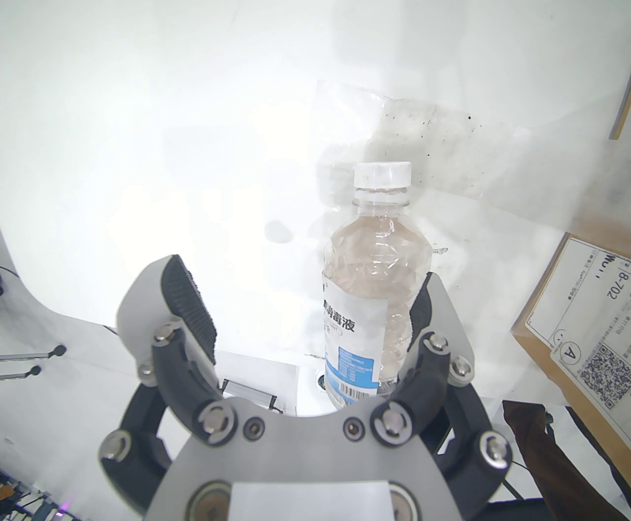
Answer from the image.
Operator: How long is the white cap at its longest point? Reply in plain English.
Robot: Maybe 0.028 m.
Operator: the white cap how wide
Reply in plain English.
Robot: 0.013 m wide.
